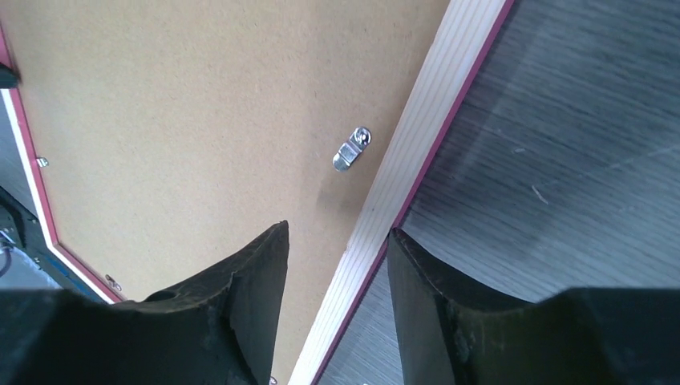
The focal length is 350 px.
**depth of the small metal clip at (351, 149)**
approx. 15.6 cm

**What is the range offset of the backing board at (184, 104) behind the rail at (437, 104)?**
approx. 7.0 cm

**Is the spot at (371, 224) located more distant from the camera compared to the spot at (218, 338)?**
yep

**how much farther is the spot at (464, 50) compared to the spot at (661, 293)**
approx. 8.4 cm

